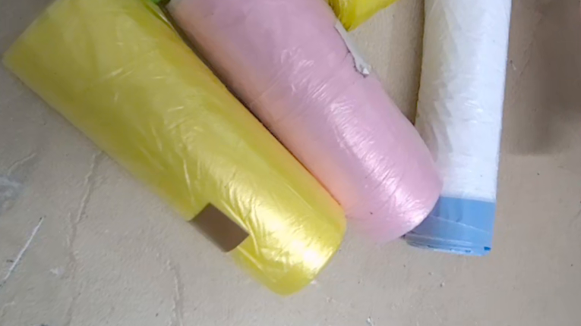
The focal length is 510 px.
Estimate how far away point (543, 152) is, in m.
0.336
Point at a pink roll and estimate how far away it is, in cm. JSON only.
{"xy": [256, 19], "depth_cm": 18.8}
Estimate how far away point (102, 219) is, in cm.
19.9
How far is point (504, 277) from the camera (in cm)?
31.4
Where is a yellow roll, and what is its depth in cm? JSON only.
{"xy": [104, 57], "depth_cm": 16.5}
